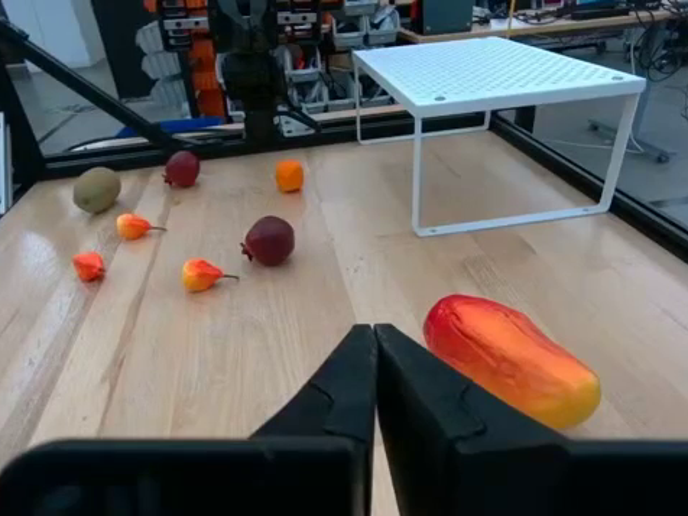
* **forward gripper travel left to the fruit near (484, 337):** 0.15 m
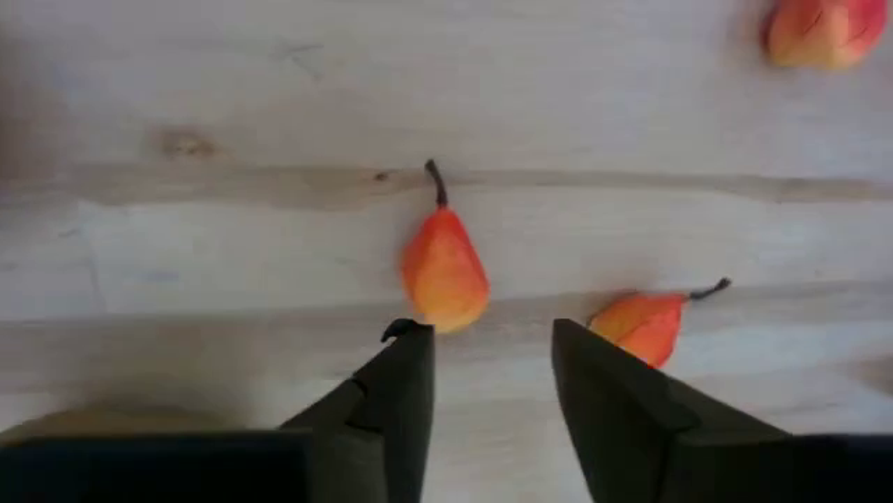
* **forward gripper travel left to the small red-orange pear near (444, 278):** 0.03 m
